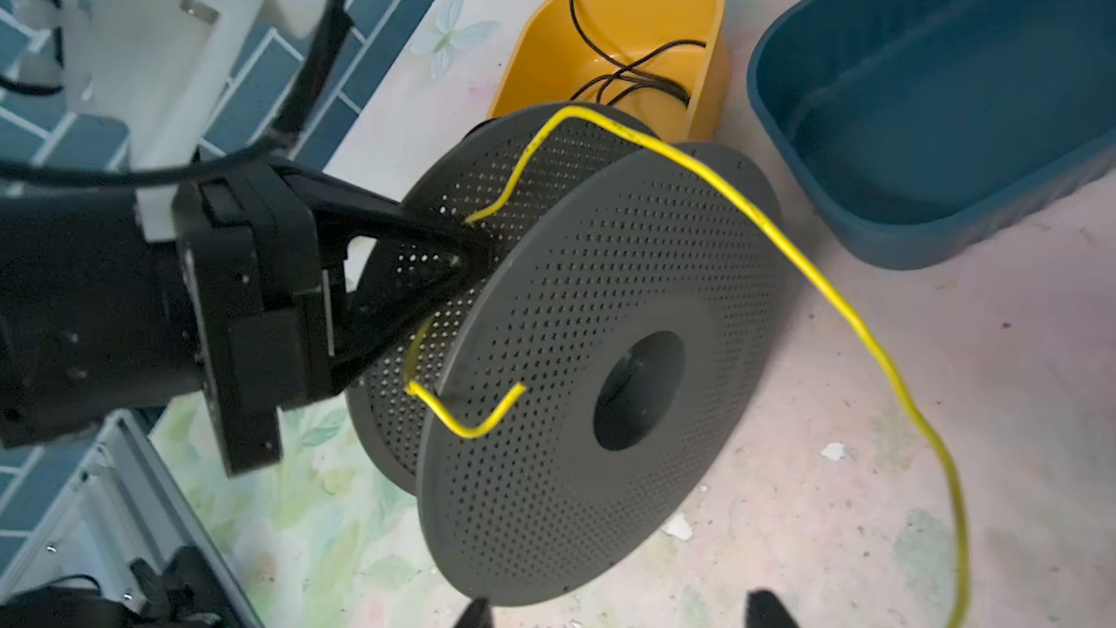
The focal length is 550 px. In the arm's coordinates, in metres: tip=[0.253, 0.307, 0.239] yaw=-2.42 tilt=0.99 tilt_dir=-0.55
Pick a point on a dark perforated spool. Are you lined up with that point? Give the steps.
Dark perforated spool: pixel (642, 257)
Where the gripper would land if lowered straight down: (793, 605)
Offset right in the image: about -0.015 m
Offset up in the image: about 0.105 m
Image right, in the arm's axes = (cos(yaw), sin(yaw)) = (cos(-2.42), sin(-2.42)) = (-0.751, -0.661)
Image up, in the arm's axes = (-sin(yaw), cos(yaw)) = (0.661, -0.751)
Move = offset right * image right + offset up * image up = -0.015 * (-0.751, -0.661) + 0.105 * (0.661, -0.751) = (0.081, -0.069) m
Target = tip + move = (0.253, 0.307) + (0.081, -0.069) = (0.334, 0.238) m
Distance to move = sqrt(0.081^2 + (-0.069)^2) = 0.106 m
Lined up (within 0.02 m)? 0.106 >= 0.02, so no
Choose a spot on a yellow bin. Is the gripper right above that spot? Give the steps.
Yellow bin: pixel (642, 9)
Where the gripper would land if lowered straight down: (793, 605)
Offset right in the image: about -0.050 m
Offset up in the image: about 0.381 m
Image right, in the arm's axes = (cos(yaw), sin(yaw)) = (cos(-2.42), sin(-2.42)) = (-0.751, -0.661)
Image up, in the arm's axes = (-sin(yaw), cos(yaw)) = (0.661, -0.751)
Move = offset right * image right + offset up * image up = -0.050 * (-0.751, -0.661) + 0.381 * (0.661, -0.751) = (0.289, -0.253) m
Target = tip + move = (0.253, 0.307) + (0.289, -0.253) = (0.542, 0.054) m
Distance to move = sqrt(0.289^2 + (-0.253)^2) = 0.384 m
Lined up (within 0.02 m)? 0.384 >= 0.02, so no
